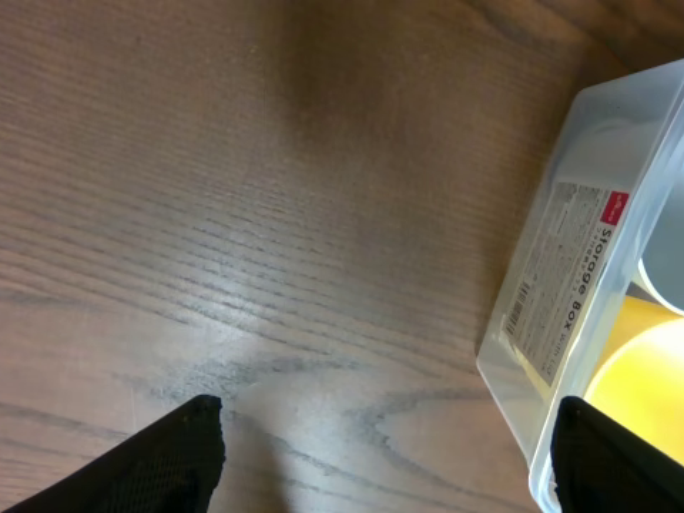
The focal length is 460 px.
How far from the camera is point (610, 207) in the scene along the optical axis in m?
0.163

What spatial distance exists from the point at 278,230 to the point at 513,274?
124 millimetres

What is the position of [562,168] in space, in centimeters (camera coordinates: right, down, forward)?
(10.9, -4.3, 22.0)

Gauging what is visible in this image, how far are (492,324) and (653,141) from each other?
0.129 m

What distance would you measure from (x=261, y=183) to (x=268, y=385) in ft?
0.356

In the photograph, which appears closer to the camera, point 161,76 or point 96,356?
point 161,76

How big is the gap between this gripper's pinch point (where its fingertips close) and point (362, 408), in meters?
0.176

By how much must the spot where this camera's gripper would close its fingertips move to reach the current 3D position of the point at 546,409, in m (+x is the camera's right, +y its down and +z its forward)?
(0.069, 0.023, 0.071)

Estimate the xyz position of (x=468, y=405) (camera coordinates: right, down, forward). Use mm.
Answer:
(75, 88, 268)

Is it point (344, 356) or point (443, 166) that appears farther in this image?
point (344, 356)

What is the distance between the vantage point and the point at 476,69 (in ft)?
0.720

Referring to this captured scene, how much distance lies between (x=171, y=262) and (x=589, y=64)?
0.230 m

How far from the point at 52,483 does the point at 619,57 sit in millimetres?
371

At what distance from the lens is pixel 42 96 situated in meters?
0.210

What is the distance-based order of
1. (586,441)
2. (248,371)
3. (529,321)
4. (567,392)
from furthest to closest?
(248,371), (529,321), (567,392), (586,441)

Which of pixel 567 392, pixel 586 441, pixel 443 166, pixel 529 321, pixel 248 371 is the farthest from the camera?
pixel 248 371

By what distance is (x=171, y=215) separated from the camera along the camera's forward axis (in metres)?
0.227

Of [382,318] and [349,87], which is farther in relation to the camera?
[382,318]

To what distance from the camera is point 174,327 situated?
0.242 meters

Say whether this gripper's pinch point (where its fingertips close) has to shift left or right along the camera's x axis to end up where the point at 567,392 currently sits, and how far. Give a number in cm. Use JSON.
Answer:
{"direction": "right", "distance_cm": 7.4}

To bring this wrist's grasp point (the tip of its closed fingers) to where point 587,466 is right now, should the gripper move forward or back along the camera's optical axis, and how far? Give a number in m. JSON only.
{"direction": "back", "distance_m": 0.019}

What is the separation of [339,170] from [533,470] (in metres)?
0.155

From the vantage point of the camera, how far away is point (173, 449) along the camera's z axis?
8.2cm

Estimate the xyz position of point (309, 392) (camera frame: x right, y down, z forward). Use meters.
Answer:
(-0.017, 0.075, 0.258)

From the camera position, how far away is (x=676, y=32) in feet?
0.724

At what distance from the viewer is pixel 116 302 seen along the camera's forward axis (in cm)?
23.6

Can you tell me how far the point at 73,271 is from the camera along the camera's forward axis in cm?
23.1
